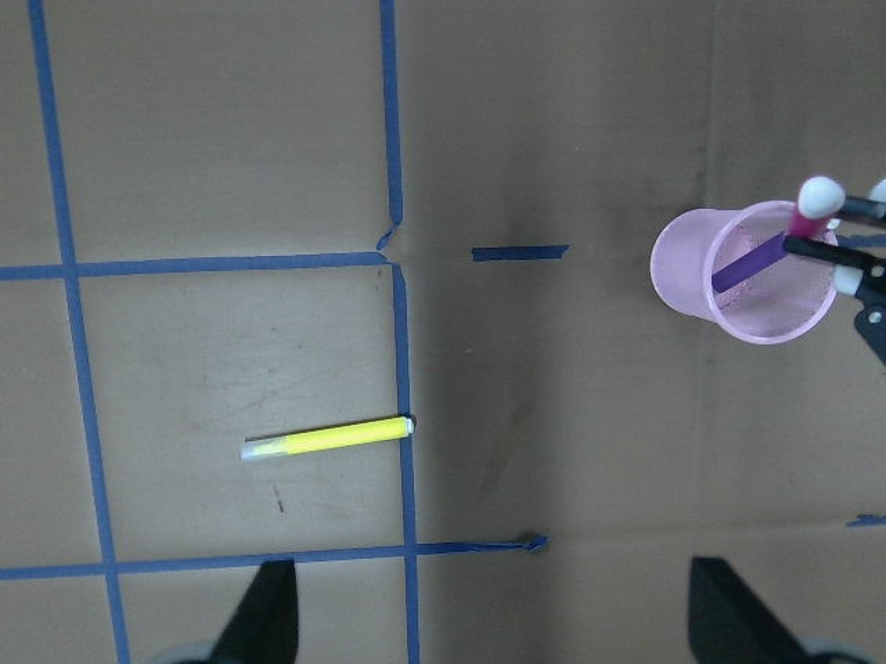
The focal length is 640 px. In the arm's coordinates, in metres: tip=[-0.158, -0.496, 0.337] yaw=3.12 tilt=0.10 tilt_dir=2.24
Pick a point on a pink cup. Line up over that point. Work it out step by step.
Pink cup: pixel (785, 298)
Spot straight below the gripper: (435, 331)
Offset right in the image ≈ 0.241 m
Offset up in the image ≈ 0.029 m
Image right, in the arm's axes = (cos(yaw), sin(yaw)) = (cos(3.12), sin(3.12)) = (-1.000, 0.022)
Image up, in the arm's axes = (-sin(yaw), cos(yaw)) = (-0.022, -1.000)
Move = offset right × image right + offset up × image up = 0.241 × (-1.000, 0.022) + 0.029 × (-0.022, -1.000) = (-0.242, -0.024) m
New position = tip + move = (-0.158, -0.496) + (-0.242, -0.024) = (-0.400, -0.520) m
Distance to move = √((-0.242)² + (-0.024)²) = 0.243 m
Lined up already (within 0.02 m)? 0.243 ≥ 0.02, so no
